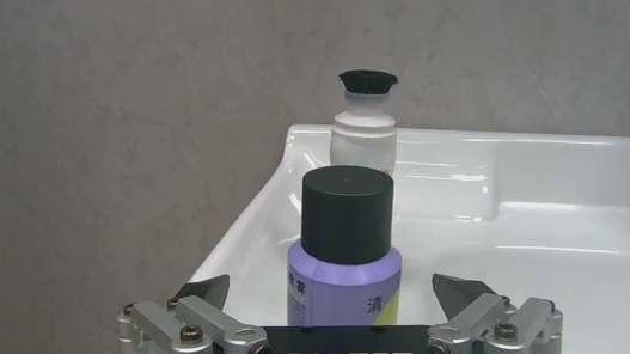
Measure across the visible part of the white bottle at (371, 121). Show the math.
True size ~ 3.5 cm
Opposite edges: (335, 118), (394, 123)
Size in pixels = sqrt((394 - 335)**2 + (123 - 118)**2) = 59 px
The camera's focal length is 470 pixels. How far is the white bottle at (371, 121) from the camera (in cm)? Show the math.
Distance from the camera = focal length * true size / size in pixels = 470 * 3.5 / 59 = 27.9 cm
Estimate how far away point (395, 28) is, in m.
0.47
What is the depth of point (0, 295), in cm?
70.0
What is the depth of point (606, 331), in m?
0.34
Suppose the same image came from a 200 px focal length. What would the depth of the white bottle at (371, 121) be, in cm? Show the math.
Distance from the camera = focal length * true size / size in pixels = 200 * 3.5 / 59 = 11.9 cm
